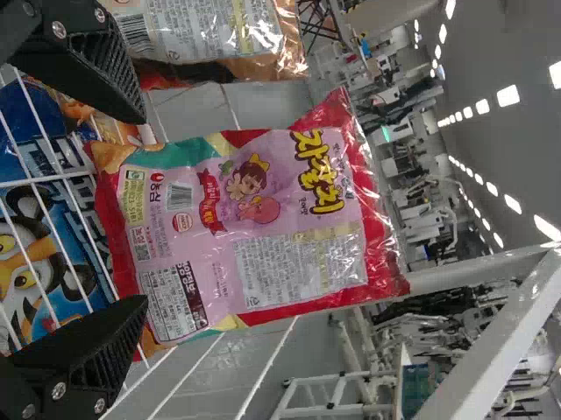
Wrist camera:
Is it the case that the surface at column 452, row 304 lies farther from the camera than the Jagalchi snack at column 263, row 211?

Yes

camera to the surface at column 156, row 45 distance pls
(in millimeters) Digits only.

234

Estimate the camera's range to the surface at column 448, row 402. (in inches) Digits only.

5.9

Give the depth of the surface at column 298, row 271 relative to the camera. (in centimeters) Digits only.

27.4

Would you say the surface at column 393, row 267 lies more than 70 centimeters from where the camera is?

No

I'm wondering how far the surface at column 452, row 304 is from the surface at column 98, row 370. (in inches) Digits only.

147.1

